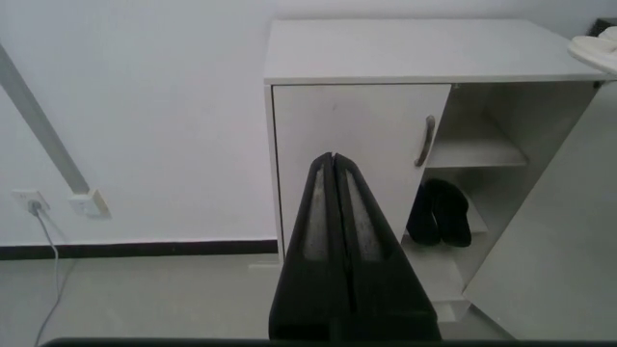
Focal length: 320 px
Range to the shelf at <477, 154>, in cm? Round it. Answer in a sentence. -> The camera is separated from the shelf at <477, 154> by 71 cm.
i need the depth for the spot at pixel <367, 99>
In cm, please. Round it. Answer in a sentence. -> Seen from the camera, the spot at pixel <367, 99> lies at a depth of 49 cm.
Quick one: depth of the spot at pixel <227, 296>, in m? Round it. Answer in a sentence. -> From where the picture was taken, the spot at pixel <227, 296> is about 1.11 m away.
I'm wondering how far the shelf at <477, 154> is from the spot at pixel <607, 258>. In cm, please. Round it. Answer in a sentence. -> The 3D distance between the spot at pixel <607, 258> and the shelf at <477, 154> comes to 32 cm.
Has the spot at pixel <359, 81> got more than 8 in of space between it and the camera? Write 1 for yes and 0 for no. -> 1
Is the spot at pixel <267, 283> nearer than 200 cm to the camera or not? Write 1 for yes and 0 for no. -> 1
